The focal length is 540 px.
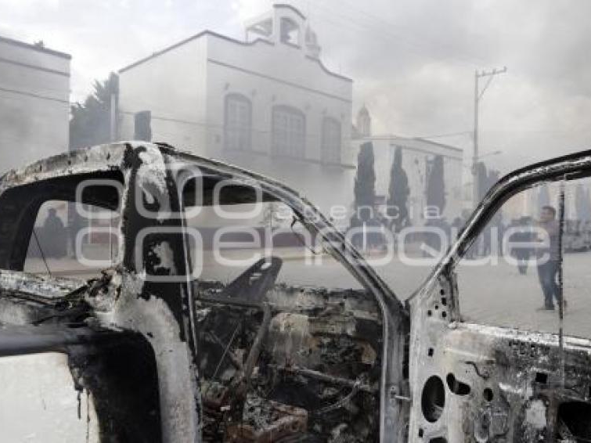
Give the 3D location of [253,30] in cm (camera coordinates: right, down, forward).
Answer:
(-260, -1176, 3322)

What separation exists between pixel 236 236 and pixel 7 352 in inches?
400

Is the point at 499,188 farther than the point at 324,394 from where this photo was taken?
No

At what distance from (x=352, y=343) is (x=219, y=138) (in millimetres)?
24602

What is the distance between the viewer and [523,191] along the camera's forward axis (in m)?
2.14

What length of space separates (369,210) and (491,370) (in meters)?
29.4

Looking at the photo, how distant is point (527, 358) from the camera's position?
203 centimetres

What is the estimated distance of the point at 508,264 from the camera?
1839 centimetres

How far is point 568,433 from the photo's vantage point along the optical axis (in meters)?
1.92

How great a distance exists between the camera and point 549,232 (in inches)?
319

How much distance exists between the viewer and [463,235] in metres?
2.19

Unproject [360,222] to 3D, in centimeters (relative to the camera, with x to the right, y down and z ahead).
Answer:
(345, 6, 2871)

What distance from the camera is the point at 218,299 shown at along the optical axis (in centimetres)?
299

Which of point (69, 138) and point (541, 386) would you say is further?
point (69, 138)

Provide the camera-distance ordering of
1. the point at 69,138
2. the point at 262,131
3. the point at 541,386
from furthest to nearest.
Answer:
the point at 262,131 > the point at 69,138 > the point at 541,386

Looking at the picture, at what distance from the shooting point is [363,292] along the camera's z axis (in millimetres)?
2759

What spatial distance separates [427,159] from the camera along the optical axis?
1651 inches

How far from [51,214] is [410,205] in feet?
95.3

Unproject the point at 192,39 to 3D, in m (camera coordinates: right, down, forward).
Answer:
(-4.95, -8.79, 26.14)

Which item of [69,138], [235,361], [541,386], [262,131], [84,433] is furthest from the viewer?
[262,131]

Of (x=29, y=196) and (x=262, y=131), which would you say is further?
(x=262, y=131)

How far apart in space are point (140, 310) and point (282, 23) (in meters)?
32.4

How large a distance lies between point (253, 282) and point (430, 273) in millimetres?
1299
